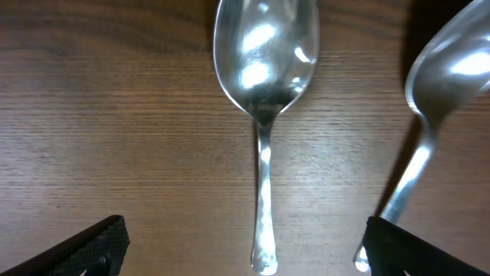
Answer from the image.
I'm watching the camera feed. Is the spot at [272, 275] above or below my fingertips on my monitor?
below
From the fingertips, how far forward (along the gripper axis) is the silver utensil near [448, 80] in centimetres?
3.6 cm
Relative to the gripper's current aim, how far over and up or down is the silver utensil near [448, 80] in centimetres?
8.9 cm right, 4.9 cm up
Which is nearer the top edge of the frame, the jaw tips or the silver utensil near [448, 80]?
the silver utensil near [448, 80]
